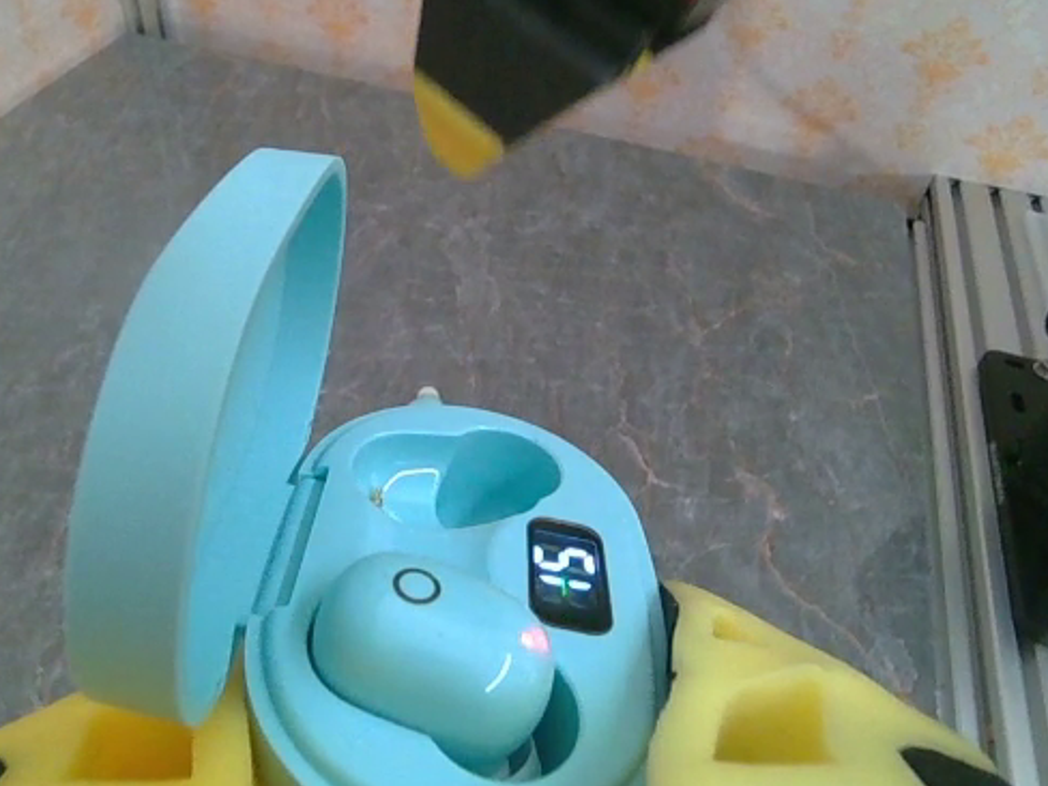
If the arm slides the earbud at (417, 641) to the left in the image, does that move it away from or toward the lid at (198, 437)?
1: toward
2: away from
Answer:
1
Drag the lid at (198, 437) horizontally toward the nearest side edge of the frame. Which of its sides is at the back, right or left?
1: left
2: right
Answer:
2
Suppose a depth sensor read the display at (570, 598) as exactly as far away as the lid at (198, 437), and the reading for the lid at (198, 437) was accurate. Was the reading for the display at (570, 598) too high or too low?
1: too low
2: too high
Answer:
1
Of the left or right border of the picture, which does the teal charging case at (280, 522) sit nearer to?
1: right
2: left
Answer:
2
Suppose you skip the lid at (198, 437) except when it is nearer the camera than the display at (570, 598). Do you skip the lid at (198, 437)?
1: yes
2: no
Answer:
2
